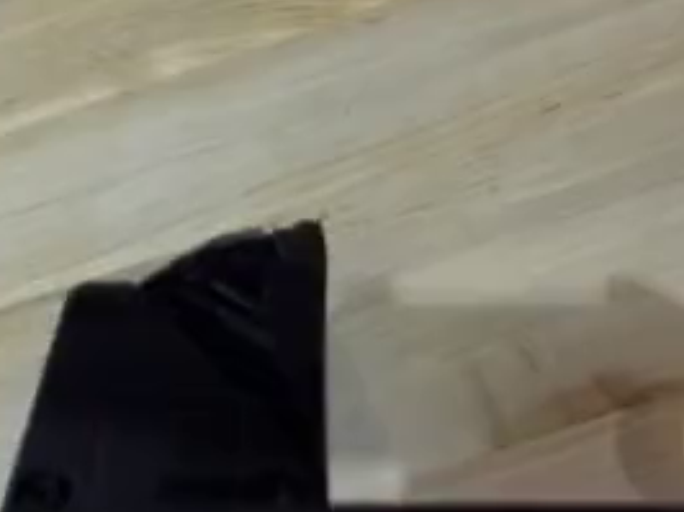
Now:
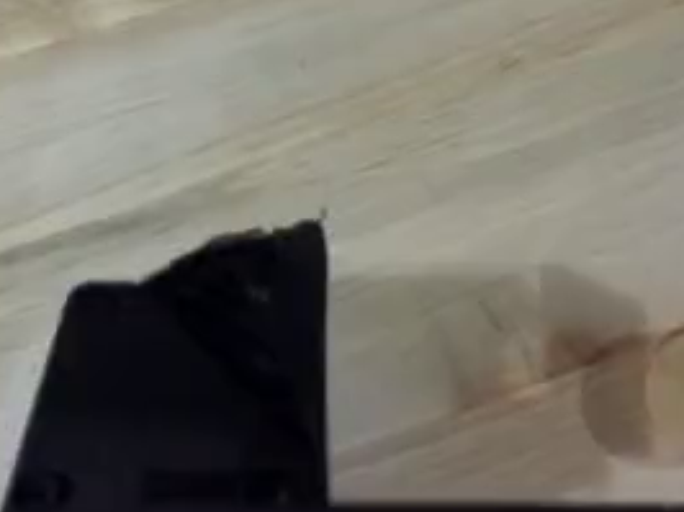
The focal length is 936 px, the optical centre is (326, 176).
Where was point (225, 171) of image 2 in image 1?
[273, 212]
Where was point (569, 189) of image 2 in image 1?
[608, 232]
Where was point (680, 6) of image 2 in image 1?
out of view
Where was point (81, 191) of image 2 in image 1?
[141, 231]
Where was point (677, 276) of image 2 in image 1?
out of view
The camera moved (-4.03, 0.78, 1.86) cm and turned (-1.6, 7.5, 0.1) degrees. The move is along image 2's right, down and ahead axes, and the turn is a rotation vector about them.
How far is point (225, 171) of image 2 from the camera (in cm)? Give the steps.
Same point in image 1: (273, 212)
Lens distortion: small
With the camera's turn undone = (273, 212) rotated by (1.6, -7.5, -0.1) degrees = (149, 186)
Disparity in x = 149 - 225 = -76 px
Pixels from centre = 149 - 326 = -177 px
Depth = (focal length × move right - pixels from centre × move ahead) / disparity = (936 × (-4.03) - (-177) × 1.86) / (-76) = (-3772.08 - (-329.22)) / (-76) = -3442.86 / (-76) = 45.3 cm
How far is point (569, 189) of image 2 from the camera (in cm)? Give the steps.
Same point in image 1: (608, 232)
Lens distortion: small
With the camera's turn undone = (608, 232) rotated by (1.6, -7.5, -0.1) degrees = (479, 204)
Disparity in x = 479 - 569 = -90 px
Pixels from centre = 479 - 326 = 153 px
Depth = (focal length × move right - pixels from centre × move ahead) / disparity = (936 × (-4.03) - 153 × 1.86) / (-90) = (-3772.08 - 284.58) / (-90) = -4056.66 / (-90) = 45.1 cm
